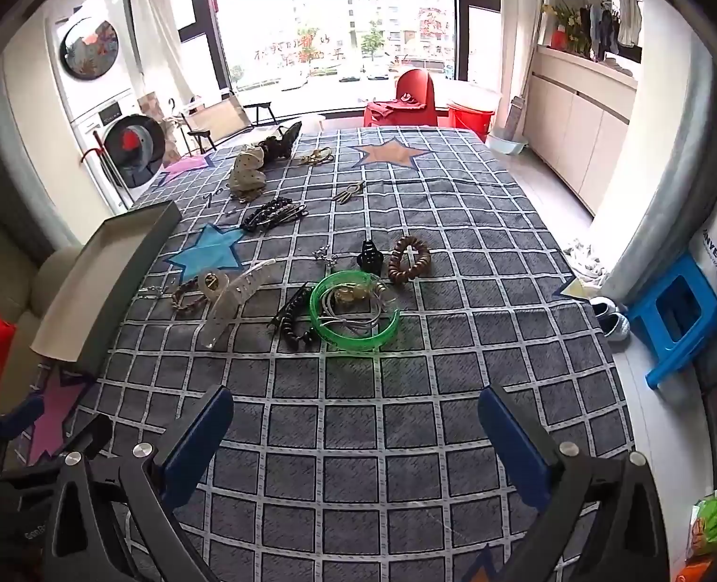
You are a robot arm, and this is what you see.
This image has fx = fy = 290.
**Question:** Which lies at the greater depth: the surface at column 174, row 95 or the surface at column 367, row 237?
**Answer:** surface at column 174, row 95

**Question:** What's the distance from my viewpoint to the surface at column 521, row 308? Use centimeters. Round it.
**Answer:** 25

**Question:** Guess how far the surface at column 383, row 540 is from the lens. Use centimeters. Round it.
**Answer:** 14

